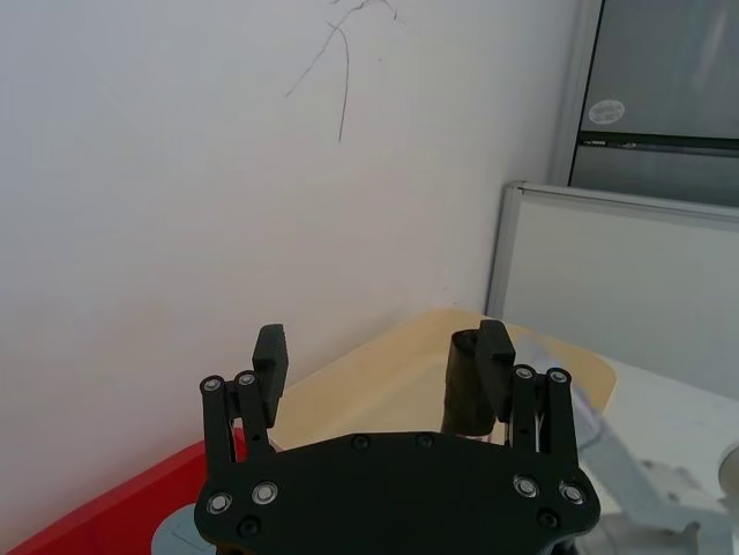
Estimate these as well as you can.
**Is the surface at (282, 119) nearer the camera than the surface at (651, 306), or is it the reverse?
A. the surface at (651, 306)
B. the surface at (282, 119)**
B

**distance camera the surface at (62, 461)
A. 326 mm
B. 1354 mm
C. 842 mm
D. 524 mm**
A

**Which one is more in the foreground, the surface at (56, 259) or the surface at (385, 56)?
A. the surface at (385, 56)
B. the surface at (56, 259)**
B

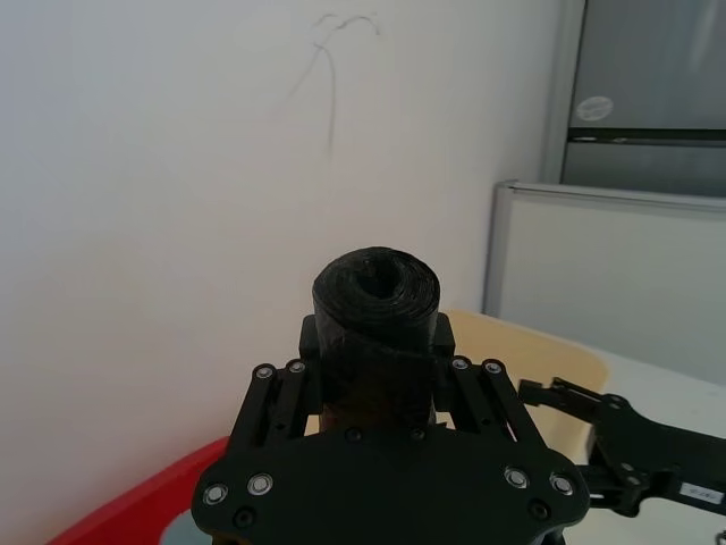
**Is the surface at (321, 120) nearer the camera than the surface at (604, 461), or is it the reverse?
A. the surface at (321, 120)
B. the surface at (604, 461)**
B

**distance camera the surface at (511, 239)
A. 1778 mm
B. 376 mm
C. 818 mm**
C

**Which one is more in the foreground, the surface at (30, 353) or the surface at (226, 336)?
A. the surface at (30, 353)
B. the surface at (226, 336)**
A

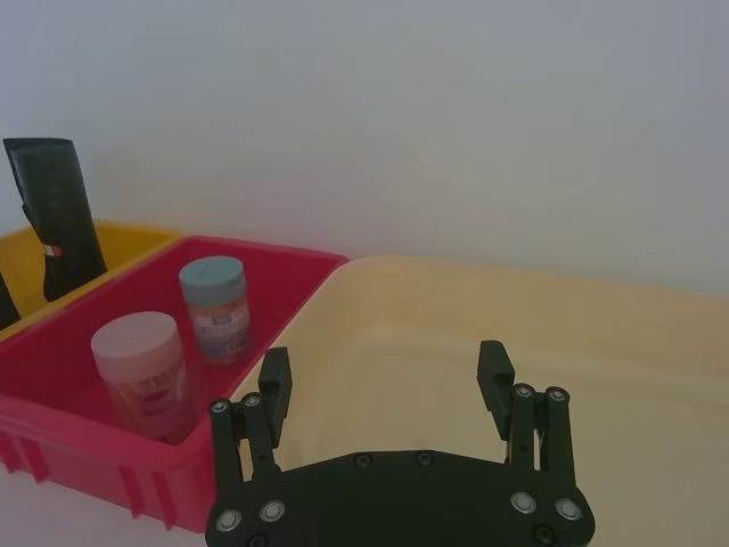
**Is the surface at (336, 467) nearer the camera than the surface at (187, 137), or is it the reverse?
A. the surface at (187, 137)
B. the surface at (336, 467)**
B

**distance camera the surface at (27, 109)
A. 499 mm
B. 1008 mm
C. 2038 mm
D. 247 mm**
A

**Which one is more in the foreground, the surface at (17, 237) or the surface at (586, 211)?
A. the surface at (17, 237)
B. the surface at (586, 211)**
B

